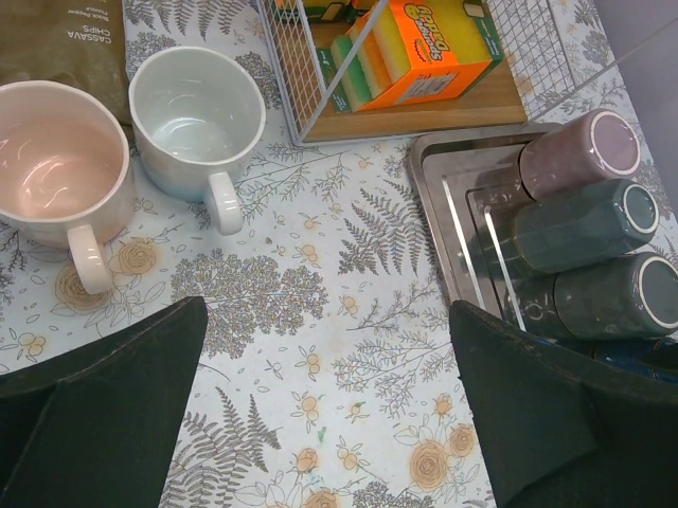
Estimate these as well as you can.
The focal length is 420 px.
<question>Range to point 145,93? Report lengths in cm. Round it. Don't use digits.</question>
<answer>Twenty-eight centimetres.</answer>
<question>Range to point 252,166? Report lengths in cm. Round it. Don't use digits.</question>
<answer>Thirty-seven centimetres.</answer>
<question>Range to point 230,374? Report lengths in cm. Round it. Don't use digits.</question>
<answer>Thirty-three centimetres.</answer>
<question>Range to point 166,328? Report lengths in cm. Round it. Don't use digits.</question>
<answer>Twelve centimetres.</answer>
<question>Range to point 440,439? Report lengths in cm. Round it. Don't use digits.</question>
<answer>Thirty-eight centimetres.</answer>
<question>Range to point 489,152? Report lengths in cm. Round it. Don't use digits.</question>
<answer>Forty-eight centimetres.</answer>
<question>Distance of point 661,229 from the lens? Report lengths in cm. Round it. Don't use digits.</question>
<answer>Fifty-six centimetres.</answer>
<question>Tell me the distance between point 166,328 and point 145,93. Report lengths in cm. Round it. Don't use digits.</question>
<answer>Twenty-three centimetres.</answer>
